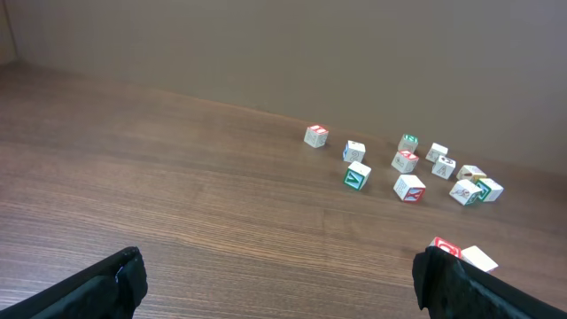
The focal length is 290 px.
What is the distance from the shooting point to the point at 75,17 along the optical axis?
53.7cm

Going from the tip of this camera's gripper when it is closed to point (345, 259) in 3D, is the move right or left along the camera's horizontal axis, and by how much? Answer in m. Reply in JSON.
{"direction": "right", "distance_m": 0.069}

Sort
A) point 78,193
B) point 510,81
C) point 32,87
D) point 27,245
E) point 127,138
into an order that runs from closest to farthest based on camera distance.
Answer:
point 27,245 → point 78,193 → point 127,138 → point 32,87 → point 510,81

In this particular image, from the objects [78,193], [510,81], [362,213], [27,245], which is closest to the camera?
[27,245]

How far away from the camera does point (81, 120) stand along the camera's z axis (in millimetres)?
447

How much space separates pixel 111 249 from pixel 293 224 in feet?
0.64

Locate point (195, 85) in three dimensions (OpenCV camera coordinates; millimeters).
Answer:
(-187, -156, 600)

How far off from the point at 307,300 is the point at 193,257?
12.0 cm

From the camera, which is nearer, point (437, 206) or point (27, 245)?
point (27, 245)

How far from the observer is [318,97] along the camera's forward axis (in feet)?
1.97

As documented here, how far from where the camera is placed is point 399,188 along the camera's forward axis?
17.73 inches

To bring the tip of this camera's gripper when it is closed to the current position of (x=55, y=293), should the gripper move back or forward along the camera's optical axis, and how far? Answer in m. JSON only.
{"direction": "back", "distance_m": 0.032}

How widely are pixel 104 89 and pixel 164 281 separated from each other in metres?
0.45

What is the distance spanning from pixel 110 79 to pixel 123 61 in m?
0.05

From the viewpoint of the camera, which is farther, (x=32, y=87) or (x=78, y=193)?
(x=32, y=87)

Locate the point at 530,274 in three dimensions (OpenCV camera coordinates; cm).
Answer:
(31.5, 14.6, 36.5)

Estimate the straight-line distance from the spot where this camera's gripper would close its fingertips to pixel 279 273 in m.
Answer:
0.21

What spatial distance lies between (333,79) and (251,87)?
0.17 meters

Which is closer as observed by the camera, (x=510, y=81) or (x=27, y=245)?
(x=27, y=245)

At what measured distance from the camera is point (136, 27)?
0.54m

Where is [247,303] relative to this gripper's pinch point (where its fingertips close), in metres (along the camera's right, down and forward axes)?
(-0.033, 0.095, 0.163)

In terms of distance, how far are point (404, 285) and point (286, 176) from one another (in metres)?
0.21

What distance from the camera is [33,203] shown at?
29.9 cm

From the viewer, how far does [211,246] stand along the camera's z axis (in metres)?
0.30

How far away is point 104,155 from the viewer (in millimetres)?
387

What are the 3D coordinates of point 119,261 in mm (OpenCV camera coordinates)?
(-48, 30, 83)

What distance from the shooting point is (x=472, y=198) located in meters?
0.47
